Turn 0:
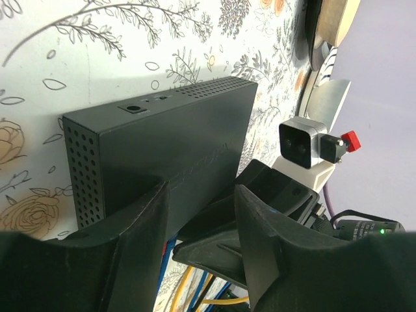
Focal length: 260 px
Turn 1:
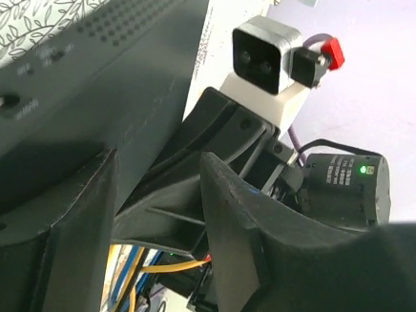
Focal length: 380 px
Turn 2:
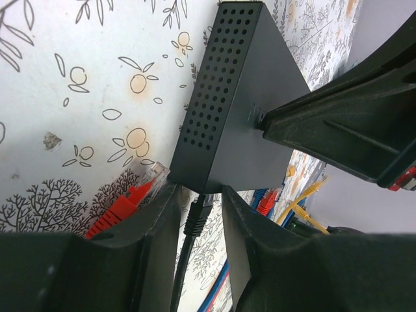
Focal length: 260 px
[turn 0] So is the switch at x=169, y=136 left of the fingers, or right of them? left
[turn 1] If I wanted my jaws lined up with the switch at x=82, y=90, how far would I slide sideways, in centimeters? left: 2.2 cm
